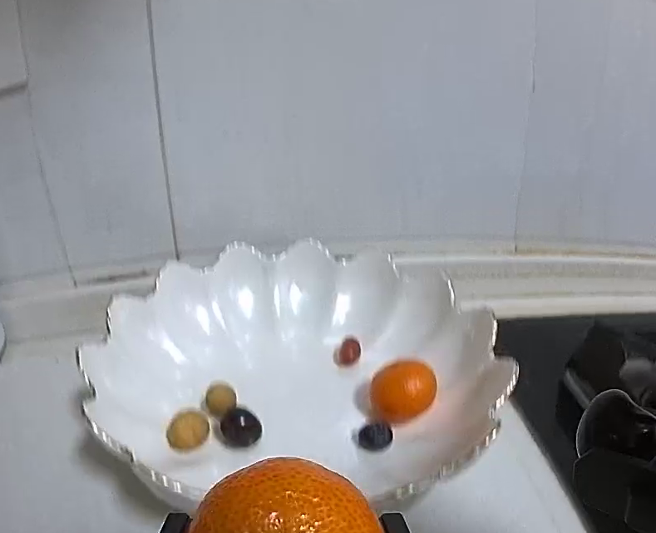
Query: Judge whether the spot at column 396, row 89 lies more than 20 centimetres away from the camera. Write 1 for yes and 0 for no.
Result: 1
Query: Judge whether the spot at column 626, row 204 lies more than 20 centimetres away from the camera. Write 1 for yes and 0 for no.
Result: 1
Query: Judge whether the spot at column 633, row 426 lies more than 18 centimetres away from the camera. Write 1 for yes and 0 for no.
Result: 0
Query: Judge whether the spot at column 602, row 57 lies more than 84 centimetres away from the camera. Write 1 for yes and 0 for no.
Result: 0
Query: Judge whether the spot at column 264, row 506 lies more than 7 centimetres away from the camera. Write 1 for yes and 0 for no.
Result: 1
